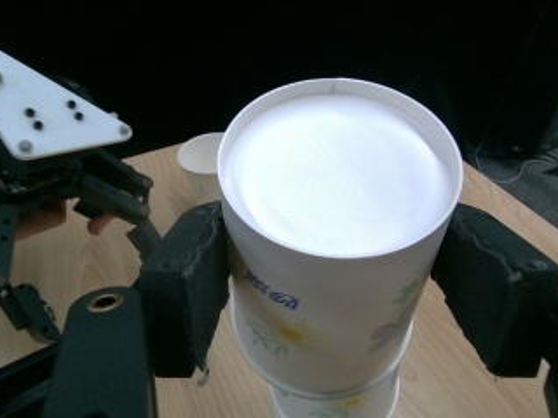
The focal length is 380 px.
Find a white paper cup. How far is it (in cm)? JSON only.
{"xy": [340, 166], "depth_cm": 8.4}
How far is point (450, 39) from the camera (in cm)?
150.1
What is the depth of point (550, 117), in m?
1.515
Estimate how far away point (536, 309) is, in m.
0.068
